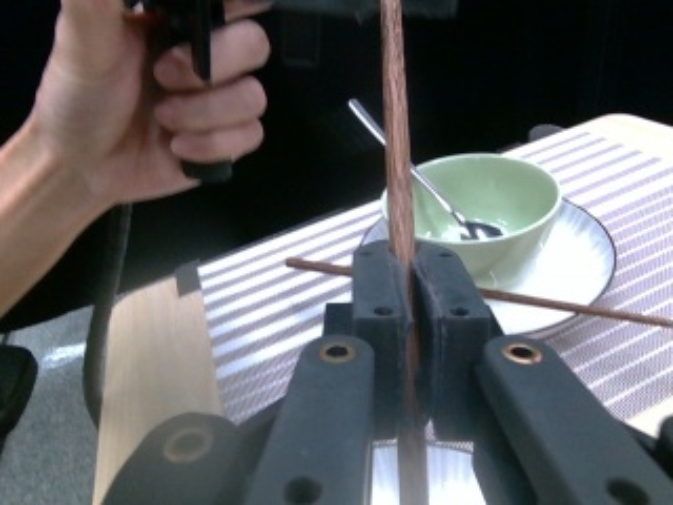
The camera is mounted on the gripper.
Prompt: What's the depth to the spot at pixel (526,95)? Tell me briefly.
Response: The spot at pixel (526,95) has a depth from the camera of 1.549 m.

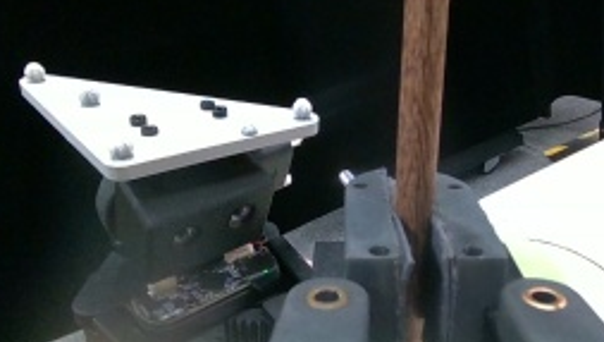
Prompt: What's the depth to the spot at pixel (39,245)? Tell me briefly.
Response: The spot at pixel (39,245) has a depth from the camera of 1.190 m.

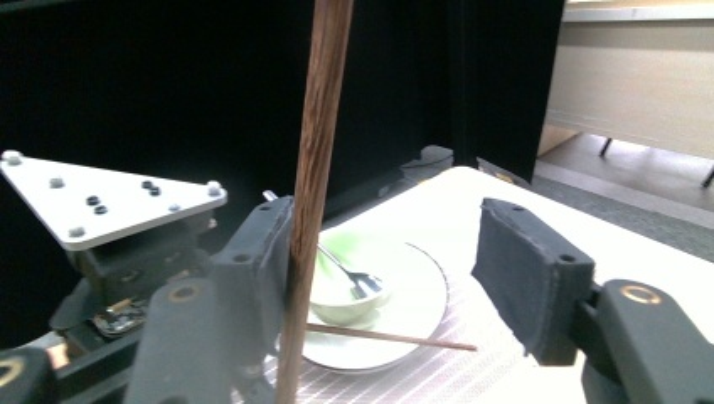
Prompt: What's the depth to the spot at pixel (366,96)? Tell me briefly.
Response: The spot at pixel (366,96) has a depth from the camera of 1.488 m.

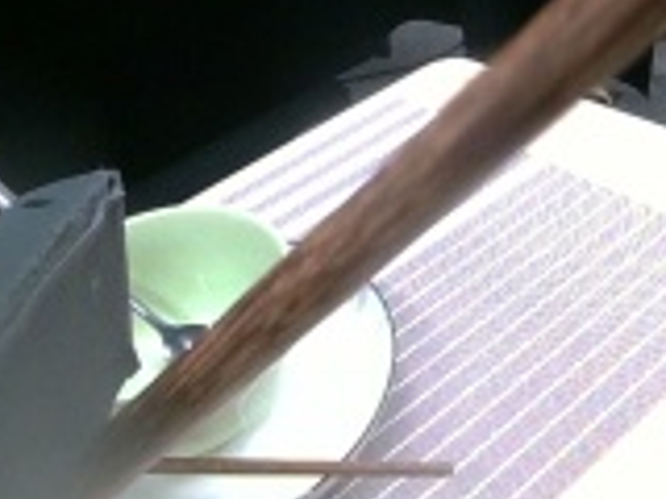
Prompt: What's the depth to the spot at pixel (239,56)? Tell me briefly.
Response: The spot at pixel (239,56) has a depth from the camera of 1.569 m.

